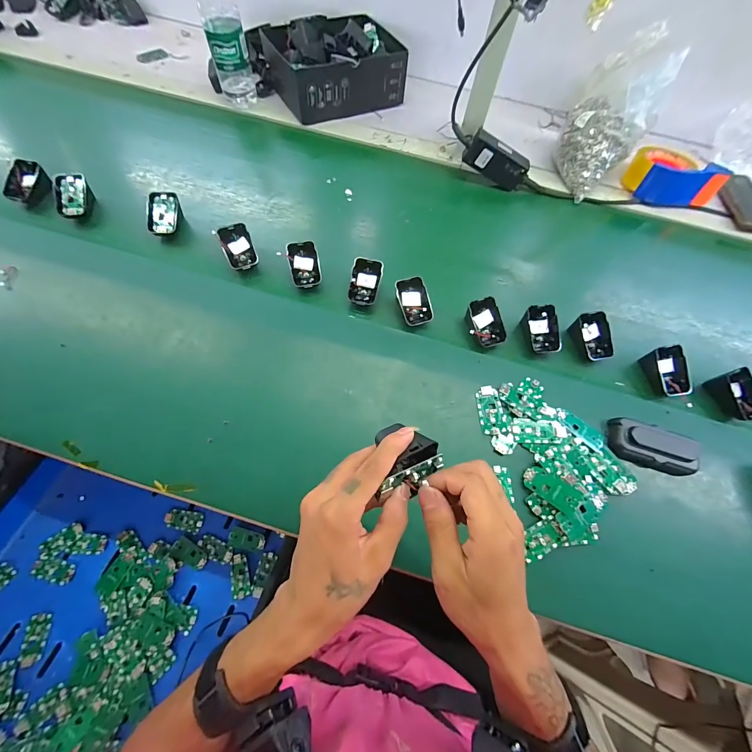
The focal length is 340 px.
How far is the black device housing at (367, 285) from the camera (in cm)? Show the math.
Edge pixels: (369, 259), (358, 306)
True size ≈ 7.2 cm
Size in the image = √((369 - 358)² + (306 - 259)²) = 48 px
Distance = focal length × true size / size in the image = 340 × 7.2 / 48 = 51.0 cm
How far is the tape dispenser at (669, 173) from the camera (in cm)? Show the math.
Edge pixels: (629, 163), (715, 195)
True size ≈ 17.7 cm
Size in the image = √((715 - 629)² + (195 - 163)²) = 92 px
Distance = focal length × true size / size in the image = 340 × 17.7 / 92 = 65.4 cm
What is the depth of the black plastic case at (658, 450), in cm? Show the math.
Edge pixels: (605, 434), (699, 461)
True size ≈ 12.6 cm
Size in the image = √((699 - 605)² + (461 - 434)²) = 98 px
Distance = focal length × true size / size in the image = 340 × 12.6 / 98 = 43.7 cm
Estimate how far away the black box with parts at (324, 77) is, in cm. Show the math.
Edge pixels: (263, 54), (408, 54)
True size ≈ 29.6 cm
Size in the image = 408 - 263 = 145 px
Distance = focal length × true size / size in the image = 340 × 29.6 / 145 = 69.4 cm
